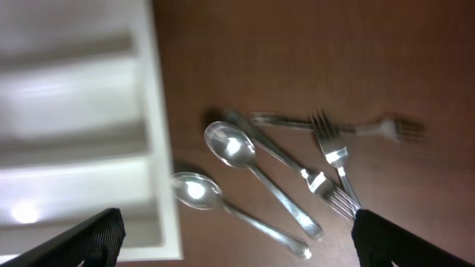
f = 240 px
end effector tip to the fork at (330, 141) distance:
22 cm
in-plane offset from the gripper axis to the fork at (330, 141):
right 11 cm and down 6 cm
